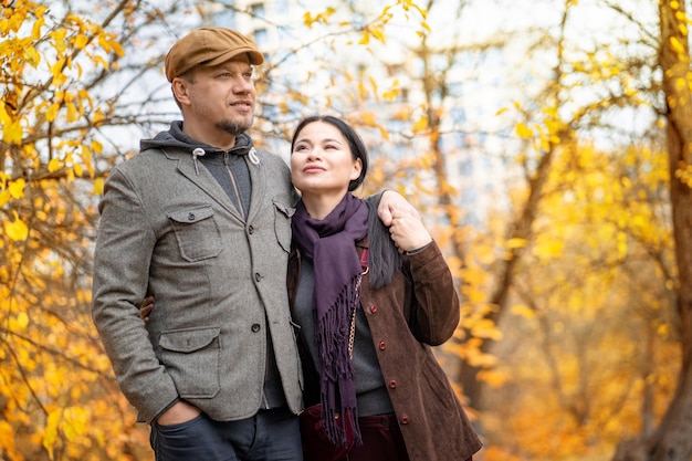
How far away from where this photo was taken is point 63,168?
3.69 m

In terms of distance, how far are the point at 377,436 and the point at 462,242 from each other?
6.42 metres

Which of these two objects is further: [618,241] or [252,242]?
[618,241]

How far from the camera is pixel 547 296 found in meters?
9.69

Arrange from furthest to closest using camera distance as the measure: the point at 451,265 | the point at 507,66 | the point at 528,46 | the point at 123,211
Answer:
the point at 507,66 → the point at 528,46 → the point at 451,265 → the point at 123,211

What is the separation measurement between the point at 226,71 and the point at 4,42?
782 millimetres

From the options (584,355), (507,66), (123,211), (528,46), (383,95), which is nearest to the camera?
(123,211)

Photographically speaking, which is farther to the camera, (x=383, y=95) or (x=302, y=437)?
(x=383, y=95)

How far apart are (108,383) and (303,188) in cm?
223

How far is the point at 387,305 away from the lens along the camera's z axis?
8.69ft

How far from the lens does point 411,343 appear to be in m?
2.64

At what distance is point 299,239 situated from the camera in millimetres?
2711

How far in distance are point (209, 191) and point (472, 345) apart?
204 inches

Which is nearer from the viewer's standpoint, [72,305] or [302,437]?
[302,437]

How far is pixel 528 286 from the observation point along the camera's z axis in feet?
37.0

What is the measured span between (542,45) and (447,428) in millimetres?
5792

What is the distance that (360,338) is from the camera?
269 centimetres

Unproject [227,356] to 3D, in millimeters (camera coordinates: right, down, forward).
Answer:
(-356, 378, 2377)

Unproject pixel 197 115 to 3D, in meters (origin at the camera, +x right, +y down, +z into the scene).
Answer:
(-0.49, -0.38, 2.60)

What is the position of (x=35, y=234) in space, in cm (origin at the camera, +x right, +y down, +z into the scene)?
(-166, 2, 425)

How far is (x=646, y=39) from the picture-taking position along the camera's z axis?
5.45 metres

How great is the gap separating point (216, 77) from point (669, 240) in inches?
260

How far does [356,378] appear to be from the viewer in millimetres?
2646
